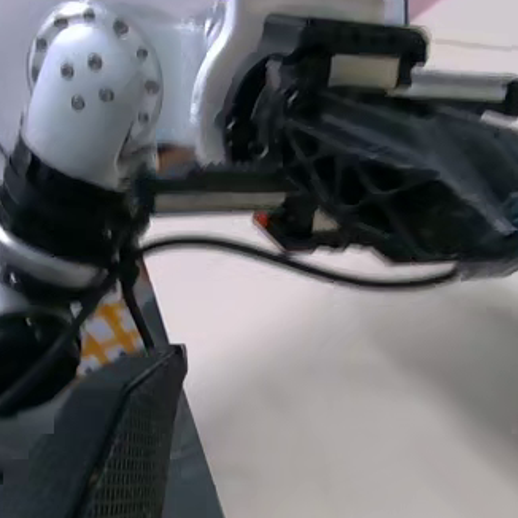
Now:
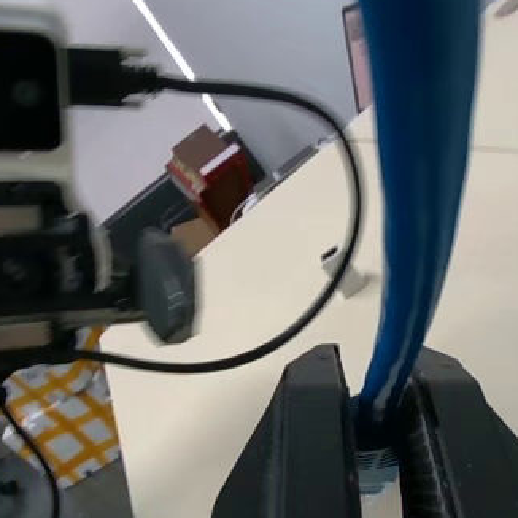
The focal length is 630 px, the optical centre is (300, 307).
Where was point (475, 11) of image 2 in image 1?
on the gripper
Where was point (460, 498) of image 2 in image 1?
on the gripper
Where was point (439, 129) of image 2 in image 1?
on the gripper
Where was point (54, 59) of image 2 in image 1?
out of view
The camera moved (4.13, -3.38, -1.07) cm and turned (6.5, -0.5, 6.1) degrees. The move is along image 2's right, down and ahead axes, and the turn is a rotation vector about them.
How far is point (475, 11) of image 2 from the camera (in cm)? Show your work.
Same point in image 1: it moves with the camera, so can't triangulate
Depth by eye ≈ 4.5 cm
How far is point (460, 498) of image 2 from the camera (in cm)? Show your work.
Same point in image 1: it moves with the camera, so can't triangulate
Depth by eye ≈ 6.2 cm
